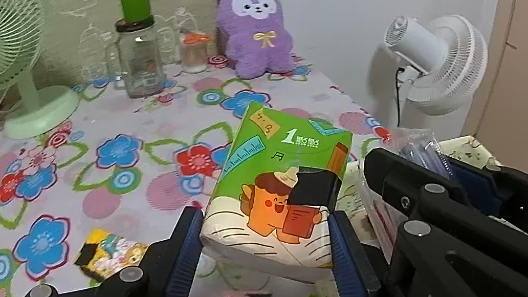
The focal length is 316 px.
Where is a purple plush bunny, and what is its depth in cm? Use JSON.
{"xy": [256, 27], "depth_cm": 57.2}
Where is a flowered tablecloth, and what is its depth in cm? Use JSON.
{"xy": [136, 164], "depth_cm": 39.6}
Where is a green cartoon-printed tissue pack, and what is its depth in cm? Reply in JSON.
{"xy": [284, 185], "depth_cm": 12.1}
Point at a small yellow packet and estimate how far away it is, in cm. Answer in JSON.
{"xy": [110, 254], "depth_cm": 25.7}
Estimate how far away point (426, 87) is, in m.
0.727
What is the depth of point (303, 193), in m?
0.120
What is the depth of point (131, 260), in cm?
25.4
